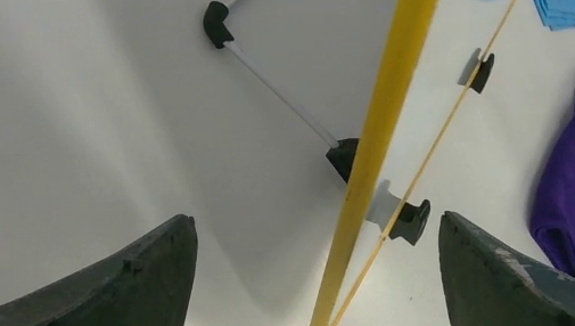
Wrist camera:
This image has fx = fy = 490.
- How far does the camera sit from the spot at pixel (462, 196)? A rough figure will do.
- 35cm or so.
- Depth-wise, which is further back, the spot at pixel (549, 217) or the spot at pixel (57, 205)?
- The farther one is the spot at pixel (549, 217).
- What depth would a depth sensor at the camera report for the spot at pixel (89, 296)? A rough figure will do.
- Maybe 9cm.
